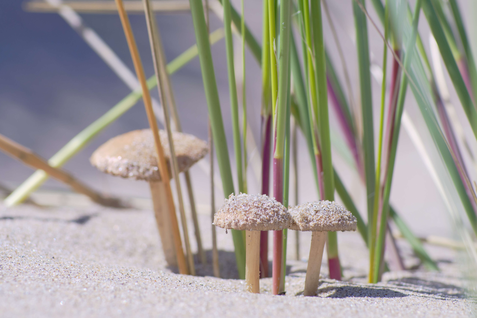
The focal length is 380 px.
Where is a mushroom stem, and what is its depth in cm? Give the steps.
Location: (164, 223)
Edges: (155, 180), (175, 265)
Size in the image = sqrt((175 - 155)**2 + (265 - 180)**2) = 87 px
Real size ~ 3.1 cm
Distance = focal length * real size / size in the image = 380 * 3.1 / 87 = 13.5 cm
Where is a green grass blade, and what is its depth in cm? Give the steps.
Location: (285, 185)
Edges: (284, 290), (289, 73)
Size in the image = sqrt((289 - 284)**2 + (290 - 73)**2) = 217 px
Real size ~ 5.6 cm
Distance = focal length * real size / size in the image = 380 * 5.6 / 217 = 9.8 cm
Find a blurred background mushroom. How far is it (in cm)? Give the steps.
Location: (146, 168)
Edges: (131, 131), (182, 256)
Size in the image = sqrt((182 - 131)**2 + (256 - 131)**2) = 135 px
Real size ~ 4.3 cm
Distance = focal length * real size / size in the image = 380 * 4.3 / 135 = 12.1 cm
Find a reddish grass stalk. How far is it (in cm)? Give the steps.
Location: (265, 192)
Edges: (261, 278), (268, 115)
Size in the image = sqrt((268 - 261)**2 + (278 - 115)**2) = 163 px
Real size ~ 4.6 cm
Distance = focal length * real size / size in the image = 380 * 4.6 / 163 = 10.7 cm
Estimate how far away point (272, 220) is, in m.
0.081
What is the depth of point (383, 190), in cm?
10.7
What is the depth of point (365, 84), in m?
0.110
